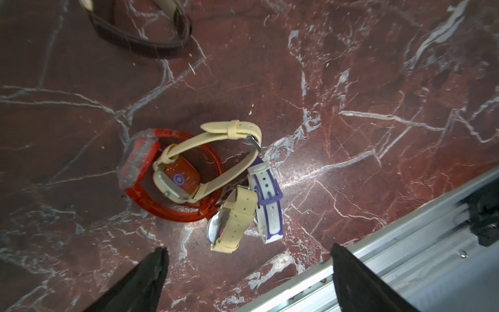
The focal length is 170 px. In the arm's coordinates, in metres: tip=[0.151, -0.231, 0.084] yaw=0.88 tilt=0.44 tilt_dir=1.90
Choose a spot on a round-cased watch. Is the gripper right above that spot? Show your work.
Round-cased watch: at (237, 213)
Going straight down, the gripper lands at: (239, 227)
Gap right in the picture ≈ -0.002 m
Gap up in the picture ≈ 0.012 m
Picture right, in the arm's axes = (cos(yaw), sin(yaw)) = (cos(0.88), sin(0.88)) = (0.637, 0.771)
Picture up, in the arm's axes = (-sin(yaw), cos(yaw)) = (-0.771, 0.637)
Move = gap right × picture right + gap up × picture up = -0.002 × (0.637, 0.771) + 0.012 × (-0.771, 0.637) = (-0.011, 0.006) m
New position = tip + move = (0.151, -0.231) + (-0.011, 0.006) = (0.140, -0.225) m
Length of the move = √((-0.011)² + 0.006²) = 0.013 m
Lined up (within 0.02 m)? 0.013 < 0.02, so yes
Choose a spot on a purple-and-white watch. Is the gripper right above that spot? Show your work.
Purple-and-white watch: at (267, 206)
Going straight down, the gripper lands at: (239, 227)
Gap right in the picture ≈ 0.022 m
Gap up in the picture ≈ 0.011 m
Picture right, in the arm's axes = (cos(yaw), sin(yaw)) = (cos(0.88), sin(0.88)) = (0.637, 0.771)
Picture up, in the arm's axes = (-sin(yaw), cos(yaw)) = (-0.771, 0.637)
Move = gap right × picture right + gap up × picture up = 0.022 × (0.637, 0.771) + 0.011 × (-0.771, 0.637) = (0.006, 0.024) m
New position = tip + move = (0.151, -0.231) + (0.006, 0.024) = (0.157, -0.207) m
Length of the move = √(0.006² + 0.024²) = 0.025 m
Lined up (within 0.02 m)? 0.025 ≥ 0.02, so no
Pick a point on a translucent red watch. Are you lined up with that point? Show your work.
Translucent red watch: at (140, 161)
Going straight down, the gripper lands at: (239, 227)
Gap right in the picture ≈ -0.063 m
Gap up in the picture ≈ 0.044 m
Picture right, in the arm's axes = (cos(yaw), sin(yaw)) = (cos(0.88), sin(0.88)) = (0.637, 0.771)
Picture up, in the arm's axes = (-sin(yaw), cos(yaw)) = (-0.771, 0.637)
Move = gap right × picture right + gap up × picture up = -0.063 × (0.637, 0.771) + 0.044 × (-0.771, 0.637) = (-0.074, -0.021) m
New position = tip + move = (0.151, -0.231) + (-0.074, -0.021) = (0.077, -0.252) m
Length of the move = √((-0.074)² + (-0.021)²) = 0.077 m
Lined up (within 0.02 m)? 0.077 ≥ 0.02, so no
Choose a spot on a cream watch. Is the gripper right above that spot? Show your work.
Cream watch: at (178, 178)
Going straight down, the gripper lands at: (239, 227)
Gap right in the picture ≈ -0.042 m
Gap up in the picture ≈ 0.030 m
Picture right, in the arm's axes = (cos(yaw), sin(yaw)) = (cos(0.88), sin(0.88)) = (0.637, 0.771)
Picture up, in the arm's axes = (-sin(yaw), cos(yaw)) = (-0.771, 0.637)
Move = gap right × picture right + gap up × picture up = -0.042 × (0.637, 0.771) + 0.030 × (-0.771, 0.637) = (-0.050, -0.013) m
New position = tip + move = (0.151, -0.231) + (-0.050, -0.013) = (0.101, -0.244) m
Length of the move = √((-0.050)² + (-0.013)²) = 0.052 m
Lined up (within 0.02 m)? 0.052 ≥ 0.02, so no
